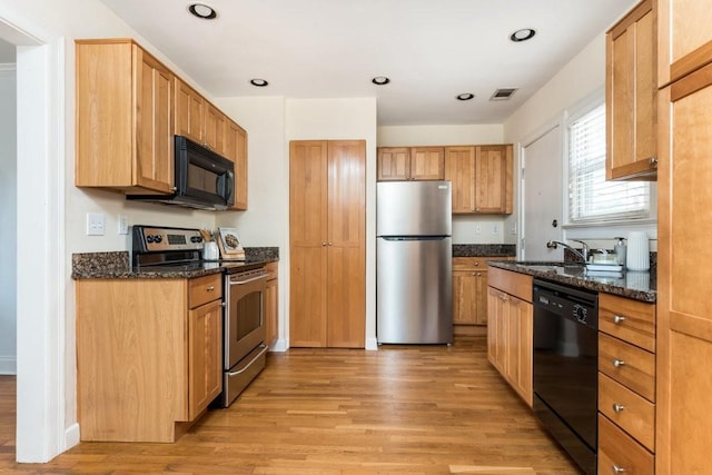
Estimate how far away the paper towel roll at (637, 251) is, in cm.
185.7
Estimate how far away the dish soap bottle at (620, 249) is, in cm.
200.2
